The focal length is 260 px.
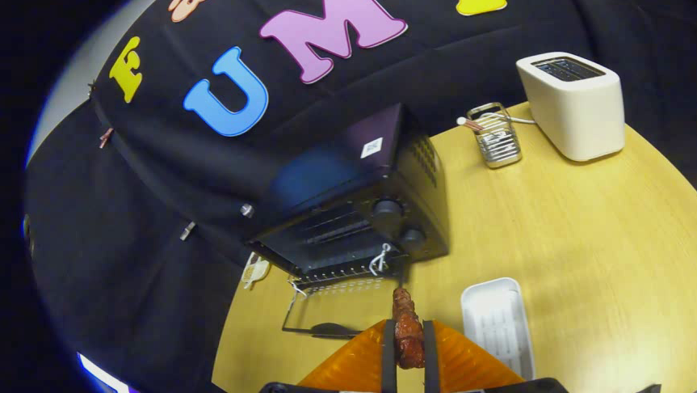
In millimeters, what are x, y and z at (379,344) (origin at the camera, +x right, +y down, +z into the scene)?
(11, 78, 104)

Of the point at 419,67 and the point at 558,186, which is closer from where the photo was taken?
the point at 558,186

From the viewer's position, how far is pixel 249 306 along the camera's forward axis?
0.675 metres

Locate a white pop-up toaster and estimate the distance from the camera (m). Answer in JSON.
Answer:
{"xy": [575, 104], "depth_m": 0.233}

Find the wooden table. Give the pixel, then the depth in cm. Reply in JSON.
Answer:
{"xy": [610, 254], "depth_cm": 18.8}

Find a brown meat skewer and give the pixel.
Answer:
(408, 327)

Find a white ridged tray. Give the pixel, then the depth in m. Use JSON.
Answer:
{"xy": [500, 322], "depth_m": 0.221}

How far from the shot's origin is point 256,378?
437 mm

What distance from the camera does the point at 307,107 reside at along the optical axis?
788 mm

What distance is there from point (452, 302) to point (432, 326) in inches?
9.03

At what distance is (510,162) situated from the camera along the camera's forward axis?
41.1cm

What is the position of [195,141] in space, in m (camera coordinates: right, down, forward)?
(-0.632, -0.260, 0.917)

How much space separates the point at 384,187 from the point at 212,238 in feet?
3.721

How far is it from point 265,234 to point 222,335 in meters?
0.574

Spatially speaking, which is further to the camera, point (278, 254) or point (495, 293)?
point (278, 254)

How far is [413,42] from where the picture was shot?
22.96 inches

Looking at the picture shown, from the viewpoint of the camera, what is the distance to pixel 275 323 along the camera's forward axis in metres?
0.536

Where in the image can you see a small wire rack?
(496, 133)

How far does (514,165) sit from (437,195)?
0.174 metres

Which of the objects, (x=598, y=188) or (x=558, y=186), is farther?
(x=558, y=186)

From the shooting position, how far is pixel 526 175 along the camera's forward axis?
370mm

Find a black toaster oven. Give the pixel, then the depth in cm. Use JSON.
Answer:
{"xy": [359, 197], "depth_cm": 31.3}

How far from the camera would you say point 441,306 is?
31.4 centimetres
